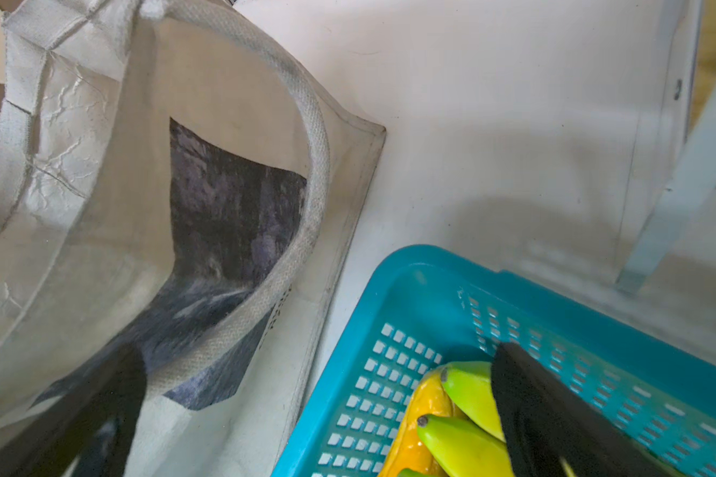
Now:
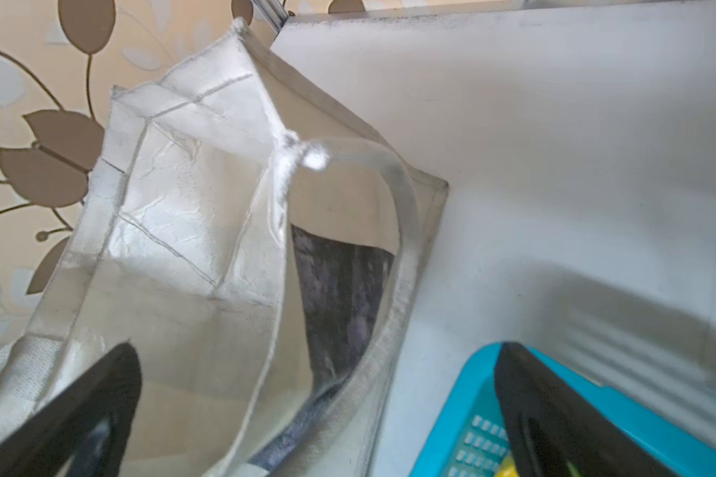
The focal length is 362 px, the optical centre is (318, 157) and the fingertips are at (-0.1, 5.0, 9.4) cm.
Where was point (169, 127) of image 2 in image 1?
[74, 61]
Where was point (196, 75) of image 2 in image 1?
out of view
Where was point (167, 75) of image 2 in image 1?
out of view
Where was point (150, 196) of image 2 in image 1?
[64, 141]
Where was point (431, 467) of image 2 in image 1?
[338, 375]
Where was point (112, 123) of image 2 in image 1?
[10, 58]
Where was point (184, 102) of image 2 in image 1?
[79, 22]
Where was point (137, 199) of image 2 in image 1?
[51, 145]
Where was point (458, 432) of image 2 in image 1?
[366, 336]
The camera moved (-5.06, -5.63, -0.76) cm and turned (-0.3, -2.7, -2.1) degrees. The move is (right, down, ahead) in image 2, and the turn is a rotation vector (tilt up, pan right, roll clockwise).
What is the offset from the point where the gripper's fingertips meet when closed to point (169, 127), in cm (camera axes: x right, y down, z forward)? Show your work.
Match in image 1: (74, 61)
Lens distortion: small
Corrected for the turn = (74, 61) rotated by (0.3, 2.7, 2.1) degrees = (101, 54)
Shift in y = 54 − 127 = -73 px
Pixels from centre = 54 − 157 = -103 px
Depth = (focal length × move down − pixels from centre × move ahead) ÷ shift = (362 × (-5.63) − (-103) × (-0.76)) ÷ (-73) = (-2038.06 − 78.28) ÷ (-73) = -2116.34 ÷ (-73) = 29.0 cm
Right of the camera ≈ -12.0 cm
Down from the camera ≈ -2.2 cm
Offset = (right, down, depth) − fingertips = (-12.0, -2.2, 29.0) − (-0.1, 5.0, 9.4) = (-11.9, -7.2, 19.6) cm
Would closing now pinch that exact spot? no
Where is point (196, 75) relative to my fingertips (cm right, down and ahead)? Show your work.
Match in image 1: out of view, so can't triangulate
Depth by eye ≈ 22.7 cm
Right of the camera ≈ -7.7 cm
Down from the camera ≈ -4.8 cm
Offset = (right, down, depth) − fingertips = (-7.7, -4.8, 22.7) − (-0.1, 5.0, 9.4) = (-7.6, -9.8, 13.3) cm
Would closing now pinch that exact spot? no
